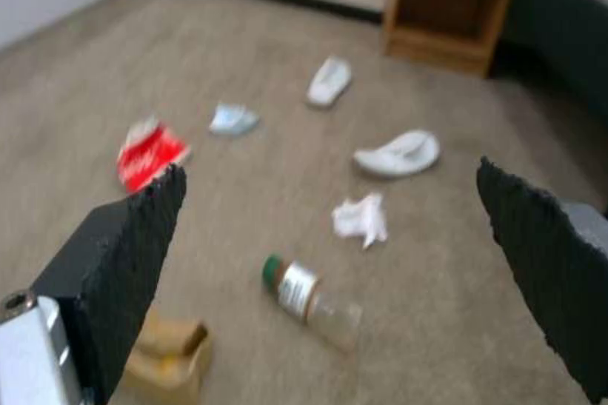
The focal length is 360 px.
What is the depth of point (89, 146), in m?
0.795
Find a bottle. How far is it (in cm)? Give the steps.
Location: (311, 298)
Opposite edges: (264, 266), (357, 335)
Span in pixels = sqrt((357 - 264)^2 + (335 - 266)^2) = 116 px
Physical span: about 16.6 cm
Depth = focal length * physical span / span in pixels = 360 * 16.6 / 116 = 51.5 cm
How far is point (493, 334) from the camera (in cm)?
59.5
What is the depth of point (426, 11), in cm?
144.7
